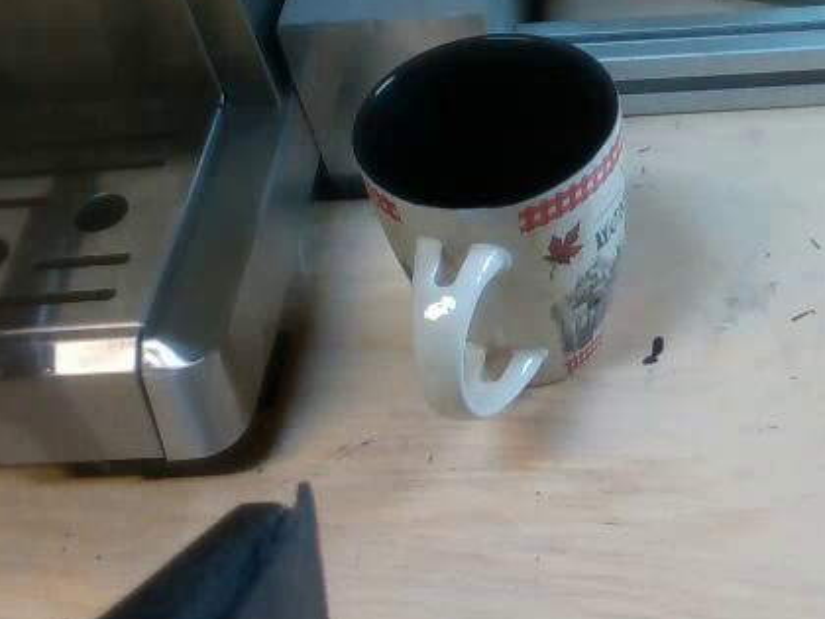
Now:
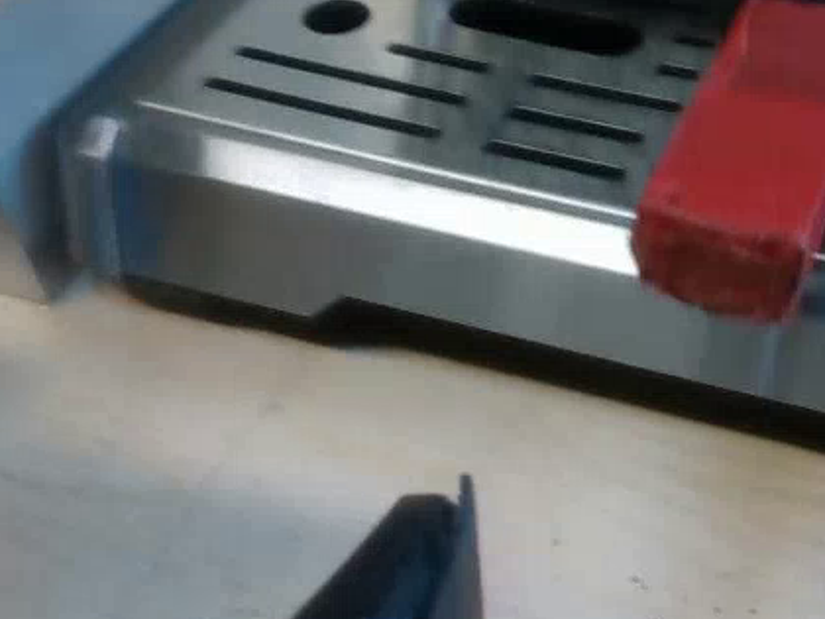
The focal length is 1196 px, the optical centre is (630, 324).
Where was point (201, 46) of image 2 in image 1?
out of view
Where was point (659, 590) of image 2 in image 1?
out of view
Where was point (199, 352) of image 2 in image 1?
out of view
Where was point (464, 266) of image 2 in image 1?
out of view
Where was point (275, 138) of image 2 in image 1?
out of view
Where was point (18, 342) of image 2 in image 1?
out of view
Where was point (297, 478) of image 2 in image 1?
out of view
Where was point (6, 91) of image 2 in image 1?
out of view
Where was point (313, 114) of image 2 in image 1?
out of view
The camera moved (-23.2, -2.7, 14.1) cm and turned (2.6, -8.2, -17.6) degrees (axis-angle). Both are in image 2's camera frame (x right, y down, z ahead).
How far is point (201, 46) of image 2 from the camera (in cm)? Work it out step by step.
Same point in image 1: out of view, so can't triangulate
Depth ≈ 33.7 cm
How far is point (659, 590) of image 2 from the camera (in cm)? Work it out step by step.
Same point in image 1: out of view, so can't triangulate
Depth ≈ 28.1 cm
